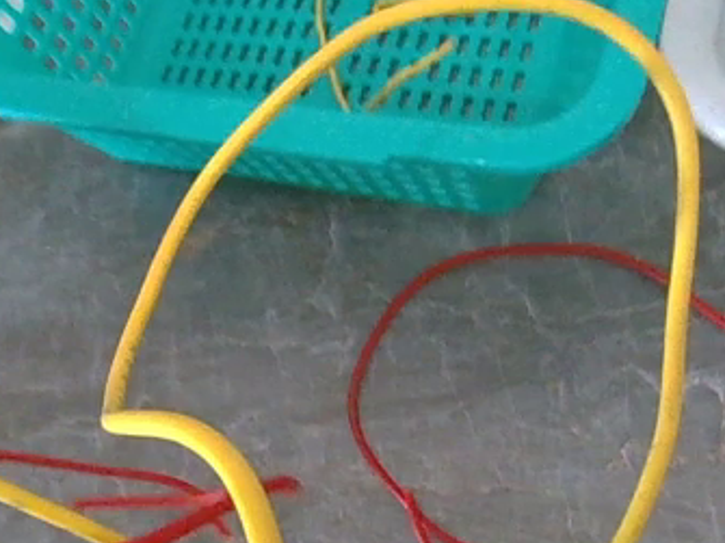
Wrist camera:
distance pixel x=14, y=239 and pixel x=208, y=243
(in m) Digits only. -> 0.098
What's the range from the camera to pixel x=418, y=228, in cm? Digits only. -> 34.8
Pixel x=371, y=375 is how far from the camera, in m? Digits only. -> 0.325
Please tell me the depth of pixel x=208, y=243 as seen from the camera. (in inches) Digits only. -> 14.3
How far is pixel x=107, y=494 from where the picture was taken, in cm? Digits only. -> 32.5
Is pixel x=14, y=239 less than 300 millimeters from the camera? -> No
